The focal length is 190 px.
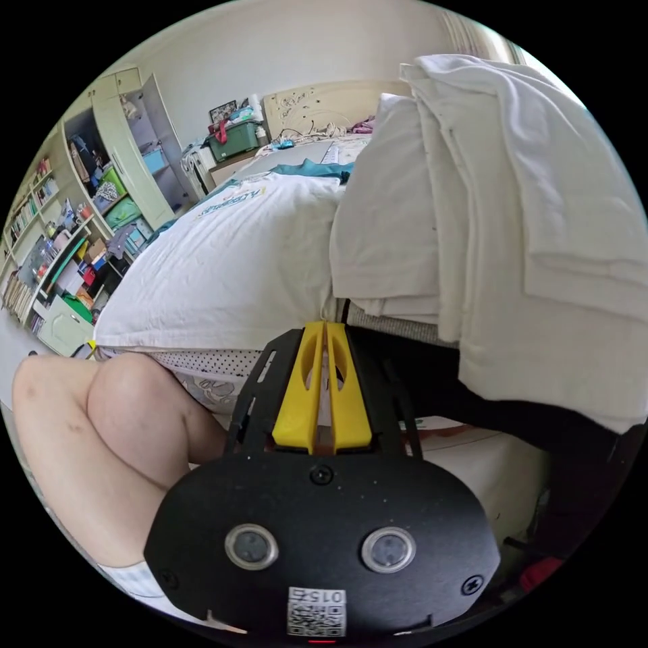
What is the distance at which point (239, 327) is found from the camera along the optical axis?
204 millimetres

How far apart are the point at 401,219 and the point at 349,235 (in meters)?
0.045

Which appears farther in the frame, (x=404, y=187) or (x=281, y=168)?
(x=281, y=168)

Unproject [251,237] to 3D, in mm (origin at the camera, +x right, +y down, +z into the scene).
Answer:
(-122, -146, 282)

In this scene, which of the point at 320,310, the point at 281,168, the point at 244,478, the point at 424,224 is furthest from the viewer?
the point at 281,168

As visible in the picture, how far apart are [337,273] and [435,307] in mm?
85

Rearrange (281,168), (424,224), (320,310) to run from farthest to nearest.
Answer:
(281,168), (320,310), (424,224)

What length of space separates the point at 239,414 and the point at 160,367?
0.295m

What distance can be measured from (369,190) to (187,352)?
0.921 feet

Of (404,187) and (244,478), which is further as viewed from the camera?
(404,187)

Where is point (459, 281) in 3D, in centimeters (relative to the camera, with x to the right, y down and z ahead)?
(6.8, -2.2, 8.1)

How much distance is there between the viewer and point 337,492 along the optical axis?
3.9 cm

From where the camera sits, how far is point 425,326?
11.6 cm

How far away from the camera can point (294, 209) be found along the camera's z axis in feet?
1.049

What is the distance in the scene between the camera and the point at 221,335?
0.205 meters

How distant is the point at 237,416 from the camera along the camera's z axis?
65 mm

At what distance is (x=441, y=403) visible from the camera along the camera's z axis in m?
0.134

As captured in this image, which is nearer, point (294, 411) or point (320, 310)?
point (294, 411)

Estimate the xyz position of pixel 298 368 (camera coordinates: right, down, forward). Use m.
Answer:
(-0.012, 0.019, 0.085)

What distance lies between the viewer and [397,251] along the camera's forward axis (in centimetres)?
11.8

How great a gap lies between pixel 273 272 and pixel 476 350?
22.2 centimetres

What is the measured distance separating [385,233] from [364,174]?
0.061 meters

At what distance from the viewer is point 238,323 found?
20.5 cm
